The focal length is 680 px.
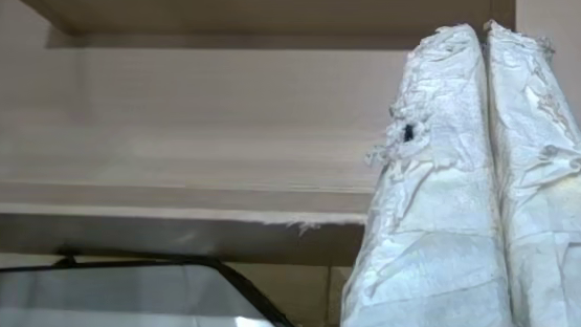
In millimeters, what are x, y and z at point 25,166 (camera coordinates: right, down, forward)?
(-229, 0, 661)

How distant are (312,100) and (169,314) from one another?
0.693 ft

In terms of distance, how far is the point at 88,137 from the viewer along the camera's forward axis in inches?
25.62

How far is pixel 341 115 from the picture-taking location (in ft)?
1.95

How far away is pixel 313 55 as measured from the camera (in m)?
0.61

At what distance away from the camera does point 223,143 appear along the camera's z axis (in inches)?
24.25

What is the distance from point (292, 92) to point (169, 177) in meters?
0.13

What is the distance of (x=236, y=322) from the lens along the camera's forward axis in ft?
1.95

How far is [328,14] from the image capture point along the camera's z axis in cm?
57.6

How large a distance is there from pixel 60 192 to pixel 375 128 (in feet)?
0.85

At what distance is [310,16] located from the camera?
1.917 feet

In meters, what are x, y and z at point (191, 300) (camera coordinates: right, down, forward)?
(-0.077, 0.110, 0.599)

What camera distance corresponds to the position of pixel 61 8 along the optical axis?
2.075 feet

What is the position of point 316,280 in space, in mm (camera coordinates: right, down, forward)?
(34, 135, 821)

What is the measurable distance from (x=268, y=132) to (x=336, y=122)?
60 mm

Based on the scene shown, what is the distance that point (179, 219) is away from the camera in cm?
40.1
